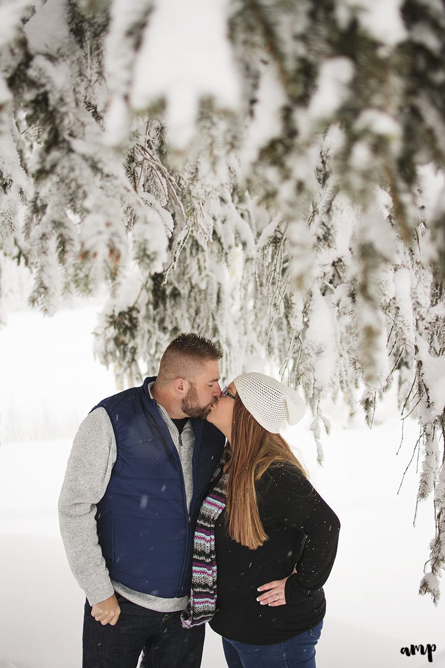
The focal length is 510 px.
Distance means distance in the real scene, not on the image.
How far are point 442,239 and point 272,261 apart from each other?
0.85 meters

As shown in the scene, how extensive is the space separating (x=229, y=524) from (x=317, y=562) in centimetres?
33

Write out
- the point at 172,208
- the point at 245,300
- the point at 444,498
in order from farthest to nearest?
the point at 245,300, the point at 172,208, the point at 444,498

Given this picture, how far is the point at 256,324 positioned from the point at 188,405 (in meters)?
2.31

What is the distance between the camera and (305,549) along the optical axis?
1764 mm

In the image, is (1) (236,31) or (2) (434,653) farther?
(2) (434,653)

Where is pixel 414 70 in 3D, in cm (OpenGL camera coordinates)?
(28, 38, -73)

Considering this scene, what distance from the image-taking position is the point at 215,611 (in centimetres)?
186

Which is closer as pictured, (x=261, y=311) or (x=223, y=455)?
(x=223, y=455)

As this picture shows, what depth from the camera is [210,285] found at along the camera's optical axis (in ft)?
12.3

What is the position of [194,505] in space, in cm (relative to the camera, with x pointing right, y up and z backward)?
(-11, -66, -196)

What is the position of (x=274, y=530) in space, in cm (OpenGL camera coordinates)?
(18, -70, -182)

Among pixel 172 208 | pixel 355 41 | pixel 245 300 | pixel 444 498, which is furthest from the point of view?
pixel 245 300

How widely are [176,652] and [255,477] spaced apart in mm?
826

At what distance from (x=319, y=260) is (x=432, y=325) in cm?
69

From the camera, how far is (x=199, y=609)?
5.95ft

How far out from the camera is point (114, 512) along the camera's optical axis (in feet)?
6.28

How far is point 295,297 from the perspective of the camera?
1523 mm

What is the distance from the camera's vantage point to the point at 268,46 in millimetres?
763

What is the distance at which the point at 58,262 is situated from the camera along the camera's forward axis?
925mm

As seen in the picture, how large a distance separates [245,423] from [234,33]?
53.2 inches

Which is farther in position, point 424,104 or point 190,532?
point 190,532

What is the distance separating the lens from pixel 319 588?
181 cm
